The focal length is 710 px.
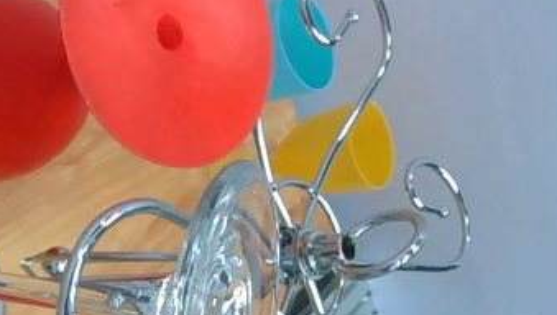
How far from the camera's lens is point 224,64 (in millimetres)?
216

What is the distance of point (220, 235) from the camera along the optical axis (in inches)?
5.91

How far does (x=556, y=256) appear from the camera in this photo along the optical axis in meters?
0.825

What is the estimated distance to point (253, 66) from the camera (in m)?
0.224

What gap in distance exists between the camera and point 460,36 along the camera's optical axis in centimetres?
80.3

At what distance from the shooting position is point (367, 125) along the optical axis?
68.9 cm

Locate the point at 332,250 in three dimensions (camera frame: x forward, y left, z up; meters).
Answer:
(0.251, -0.018, -0.033)

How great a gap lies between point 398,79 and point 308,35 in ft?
0.849

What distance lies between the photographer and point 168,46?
0.674ft

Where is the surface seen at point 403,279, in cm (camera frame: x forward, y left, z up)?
(92.9, -15.9, -16.0)

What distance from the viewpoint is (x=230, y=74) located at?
0.217 metres

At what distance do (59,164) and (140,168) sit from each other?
9.2cm

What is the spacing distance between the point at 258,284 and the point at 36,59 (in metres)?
0.122

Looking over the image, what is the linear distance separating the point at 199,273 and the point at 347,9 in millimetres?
741

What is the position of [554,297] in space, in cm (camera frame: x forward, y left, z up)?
(84.0, -31.5, -16.4)

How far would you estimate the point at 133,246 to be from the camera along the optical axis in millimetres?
615

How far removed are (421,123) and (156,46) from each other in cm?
68.4
